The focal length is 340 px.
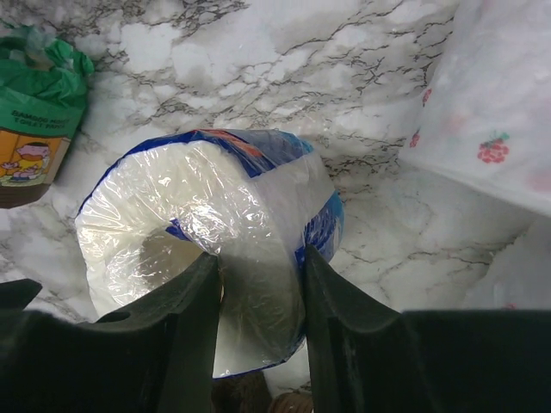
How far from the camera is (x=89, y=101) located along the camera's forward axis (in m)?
0.325

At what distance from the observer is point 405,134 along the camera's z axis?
0.224 m

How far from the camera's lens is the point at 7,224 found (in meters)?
0.413

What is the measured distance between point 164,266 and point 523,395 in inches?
5.35

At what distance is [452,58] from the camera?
13.9cm

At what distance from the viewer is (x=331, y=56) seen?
0.233m

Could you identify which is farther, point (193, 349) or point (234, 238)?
point (234, 238)

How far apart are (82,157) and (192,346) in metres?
0.326

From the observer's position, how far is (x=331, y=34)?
0.231m

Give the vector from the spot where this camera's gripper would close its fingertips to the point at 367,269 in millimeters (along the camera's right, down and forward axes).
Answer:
(72, 26, 101)

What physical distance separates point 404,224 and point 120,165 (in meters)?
0.184

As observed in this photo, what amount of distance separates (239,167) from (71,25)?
31.3cm

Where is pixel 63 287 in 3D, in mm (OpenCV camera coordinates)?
(-253, 94, 394)

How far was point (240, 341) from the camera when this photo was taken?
13.2cm

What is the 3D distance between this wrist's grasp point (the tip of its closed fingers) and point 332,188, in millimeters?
70

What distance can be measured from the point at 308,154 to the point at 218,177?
0.270 ft

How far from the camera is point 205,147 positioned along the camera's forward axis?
0.395 ft

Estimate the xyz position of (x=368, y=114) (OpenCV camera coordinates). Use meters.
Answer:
(0.062, -0.064, 0.231)

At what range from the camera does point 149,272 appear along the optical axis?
0.143m

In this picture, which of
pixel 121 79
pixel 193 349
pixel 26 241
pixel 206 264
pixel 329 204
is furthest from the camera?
pixel 26 241

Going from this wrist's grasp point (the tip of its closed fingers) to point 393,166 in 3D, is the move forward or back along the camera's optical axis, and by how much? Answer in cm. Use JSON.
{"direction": "forward", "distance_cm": 8.2}

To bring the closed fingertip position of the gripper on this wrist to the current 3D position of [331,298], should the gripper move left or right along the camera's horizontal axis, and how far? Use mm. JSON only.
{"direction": "right", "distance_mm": 20}

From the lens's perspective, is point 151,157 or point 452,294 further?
point 452,294

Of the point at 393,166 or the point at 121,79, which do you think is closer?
the point at 393,166

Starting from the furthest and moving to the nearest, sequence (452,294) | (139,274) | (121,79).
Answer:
(121,79) > (452,294) > (139,274)

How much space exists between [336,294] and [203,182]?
63 mm

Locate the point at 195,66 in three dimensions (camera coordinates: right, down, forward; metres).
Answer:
(-0.067, -0.116, 0.275)
